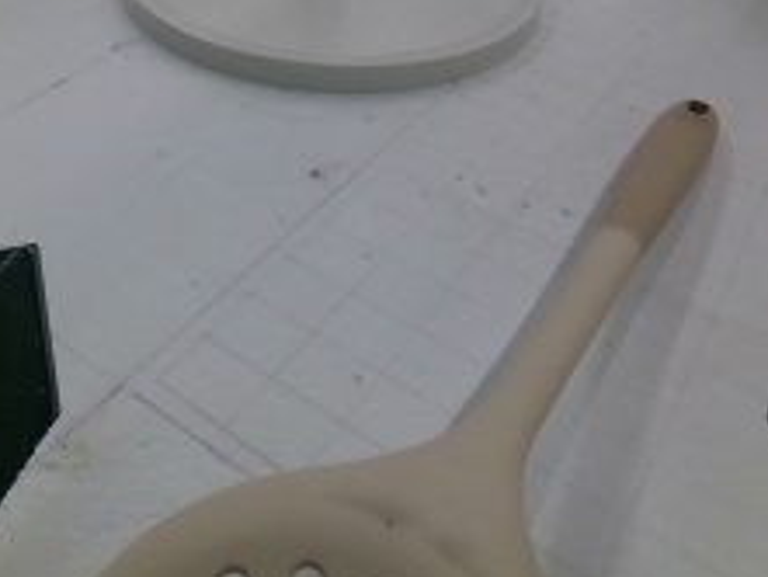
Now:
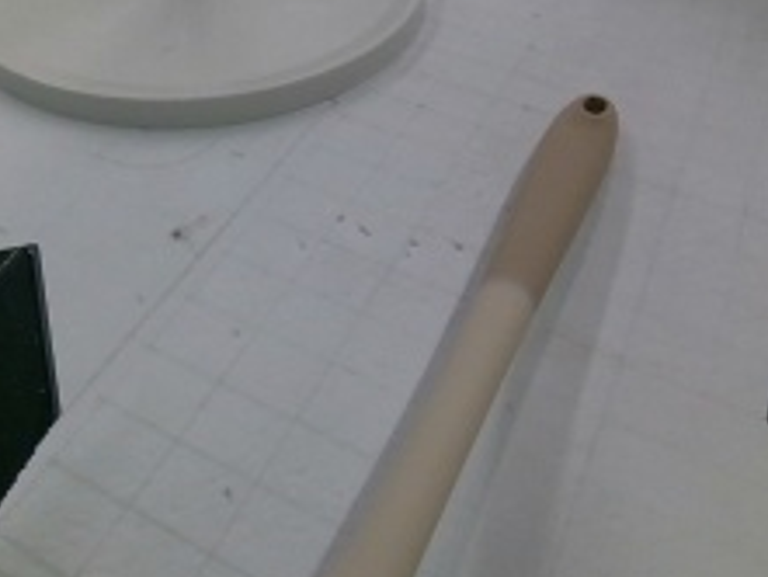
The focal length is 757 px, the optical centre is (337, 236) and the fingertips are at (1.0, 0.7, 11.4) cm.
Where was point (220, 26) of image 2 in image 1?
[357, 10]
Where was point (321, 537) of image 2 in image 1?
[438, 421]
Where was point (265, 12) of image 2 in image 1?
[398, 3]
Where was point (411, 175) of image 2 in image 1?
[524, 151]
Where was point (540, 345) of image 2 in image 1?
[639, 298]
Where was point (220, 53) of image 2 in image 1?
[357, 32]
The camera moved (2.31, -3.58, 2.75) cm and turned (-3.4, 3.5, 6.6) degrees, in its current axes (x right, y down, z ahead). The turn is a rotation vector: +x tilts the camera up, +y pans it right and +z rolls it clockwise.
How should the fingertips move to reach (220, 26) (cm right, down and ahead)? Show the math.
In image 1: (357, 10)
Lens distortion: small
Corrected for the turn = (357, 10) rotated by (3.4, -3.5, -6.6) degrees = (281, -38)
Parallax in y = -38 − 26 = -64 px
Pixels from centre = -38 − 236 = -274 px
Depth = (focal length × move down − pixels from centre × move ahead) ÷ parallax = (757 × (-3.58) − (-274) × 2.75) ÷ (-64) = (-2710.06 − (-753.5)) ÷ (-64) = -1956.56 ÷ (-64) = 30.6 cm
Right of the camera = (x − centre x) × depth ÷ focal length = (220 − 337) × 30.6 ÷ 757 = -4.7 cm
Down from the camera = (y − centre y) × depth ÷ focal length = (26 − 236) × 30.6 ÷ 757 = -8.5 cm
From the fingertips = (right, down, depth) − fingertips = (-4.7, -8.5, 30.6) − (1.0, 0.7, 11.4) = (-5.7, -9.2, 19.2) cm
Is that point where the fingertips would close? no
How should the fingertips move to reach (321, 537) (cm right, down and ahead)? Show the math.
In image 1: (438, 421)
Lens distortion: small
Corrected for the turn = (438, 421) rotated by (3.4, -3.5, -6.6) degrees = (408, 363)
Parallax in y = 363 − 537 = -174 px
Pixels from centre = 363 − 236 = 127 px
Depth = (focal length × move down − pixels from centre × move ahead) ÷ parallax = (757 × (-3.58) − 127 × 2.75) ÷ (-174) = (-2710.06 − 349.25) ÷ (-174) = -3059.31 ÷ (-174) = 17.6 cm
Right of the camera = (x − centre x) × depth ÷ focal length = (321 − 337) × 17.6 ÷ 757 = -0.4 cm
Down from the camera = (y − centre y) × depth ÷ focal length = (537 − 236) × 17.6 ÷ 757 = 7.0 cm
From the fingertips = (right, down, depth) − fingertips = (-0.4, 7.0, 17.6) − (1.0, 0.7, 11.4) = (-1.4, 6.3, 6.2) cm
Is that point where the fingertips would close? no
